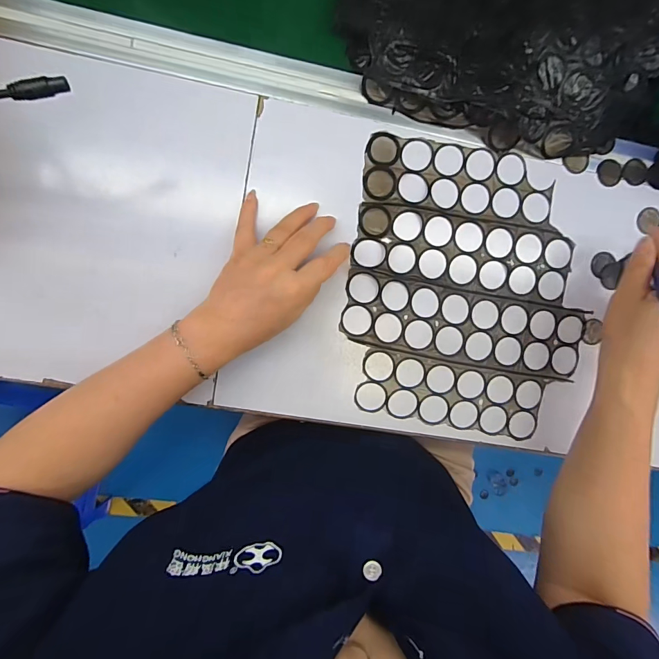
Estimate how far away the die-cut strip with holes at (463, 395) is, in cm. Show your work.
Opposite edges: (358, 384), (538, 418)
Real size ≈ 19.2 cm
Size in the image = √((538 − 358)² + (418 − 384)²) = 183 px
Focal length ≈ 390 px
Distance from the camera = focal length × real size ÷ size in the image = 390 × 19.2 ÷ 183 = 40.9 cm
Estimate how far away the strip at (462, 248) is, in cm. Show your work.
Opposite edges: (358, 234), (571, 269)
Real size ≈ 22.0 cm
Size in the image = √((571 − 358)² + (269 − 234)²) = 216 px
Distance from the camera = focal length × real size ÷ size in the image = 390 × 22.0 ÷ 216 = 39.7 cm
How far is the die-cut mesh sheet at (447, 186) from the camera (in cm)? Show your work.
Opposite edges: (364, 164), (553, 195)
Real size ≈ 19.0 cm
Size in the image = √((553 − 364)² + (195 − 164)²) = 192 px
Distance from the camera = focal length × real size ÷ size in the image = 390 × 19.0 ÷ 192 = 38.6 cm
